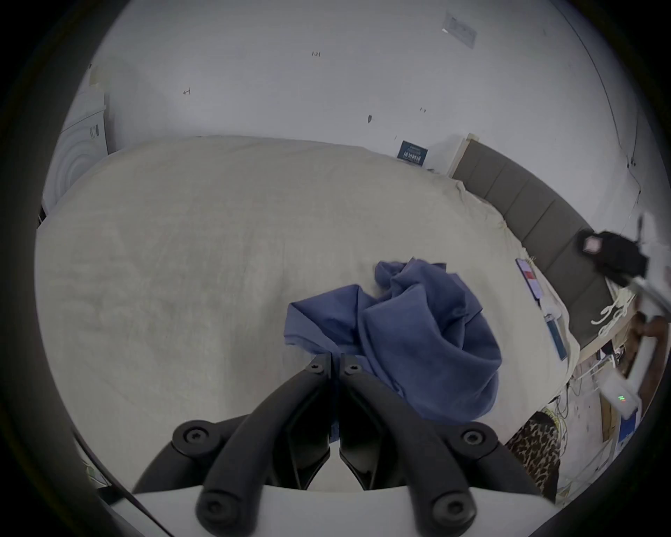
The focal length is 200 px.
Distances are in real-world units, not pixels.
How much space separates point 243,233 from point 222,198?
12.4 centimetres

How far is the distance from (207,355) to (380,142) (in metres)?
1.15

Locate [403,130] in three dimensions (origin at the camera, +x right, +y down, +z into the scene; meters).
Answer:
(0.370, -0.764, 0.876)

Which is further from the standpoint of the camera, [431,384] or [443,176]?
[443,176]

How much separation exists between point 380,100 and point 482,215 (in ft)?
2.44

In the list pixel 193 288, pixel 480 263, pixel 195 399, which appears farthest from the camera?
pixel 480 263

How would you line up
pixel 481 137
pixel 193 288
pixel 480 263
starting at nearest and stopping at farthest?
pixel 193 288, pixel 480 263, pixel 481 137

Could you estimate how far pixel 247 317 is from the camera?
0.21 meters

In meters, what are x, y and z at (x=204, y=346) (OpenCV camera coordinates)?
(-0.141, 0.083, 0.171)

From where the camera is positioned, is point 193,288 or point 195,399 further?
point 193,288

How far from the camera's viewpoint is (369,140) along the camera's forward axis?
0.91 meters

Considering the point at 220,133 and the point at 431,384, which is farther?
the point at 220,133

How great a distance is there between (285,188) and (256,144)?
1.357 ft

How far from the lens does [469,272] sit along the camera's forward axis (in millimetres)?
377

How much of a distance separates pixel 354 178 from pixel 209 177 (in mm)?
399

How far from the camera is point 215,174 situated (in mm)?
401

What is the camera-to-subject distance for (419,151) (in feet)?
3.19

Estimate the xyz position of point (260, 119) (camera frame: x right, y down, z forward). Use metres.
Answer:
(-0.377, -0.745, 0.757)

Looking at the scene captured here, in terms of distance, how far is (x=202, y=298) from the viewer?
20.6 centimetres

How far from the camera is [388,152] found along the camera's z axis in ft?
3.19

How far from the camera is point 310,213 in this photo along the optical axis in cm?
36.8

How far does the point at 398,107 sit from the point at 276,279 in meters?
1.09

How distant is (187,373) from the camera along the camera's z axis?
147 mm
